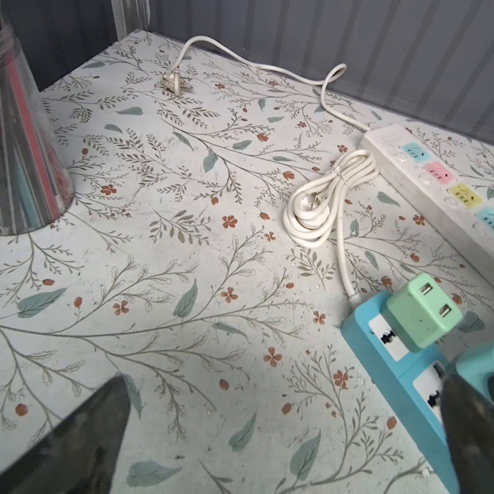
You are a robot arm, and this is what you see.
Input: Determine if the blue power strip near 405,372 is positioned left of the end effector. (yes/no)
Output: No
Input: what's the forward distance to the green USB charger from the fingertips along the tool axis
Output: 0.112 metres
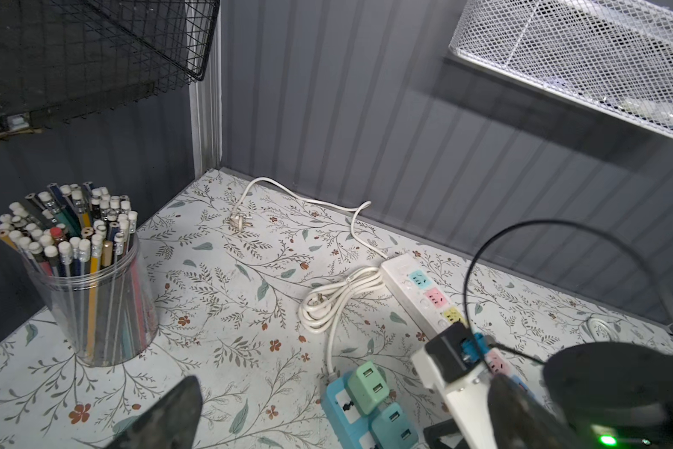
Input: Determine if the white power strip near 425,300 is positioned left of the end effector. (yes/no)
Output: No
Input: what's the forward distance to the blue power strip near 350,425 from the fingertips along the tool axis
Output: 0.132 metres
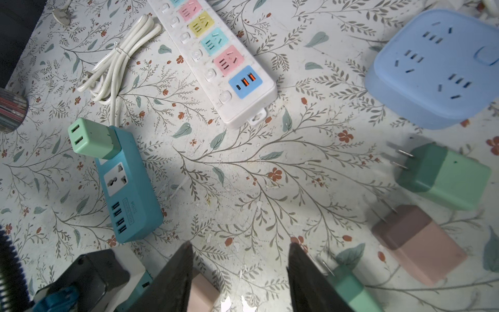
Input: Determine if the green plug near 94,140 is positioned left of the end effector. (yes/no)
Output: Yes
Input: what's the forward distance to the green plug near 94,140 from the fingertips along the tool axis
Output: 0.141 metres
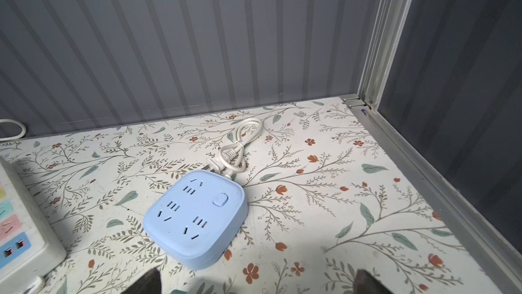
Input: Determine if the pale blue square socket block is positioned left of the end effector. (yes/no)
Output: Yes
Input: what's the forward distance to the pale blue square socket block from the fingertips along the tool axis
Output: 0.099 metres
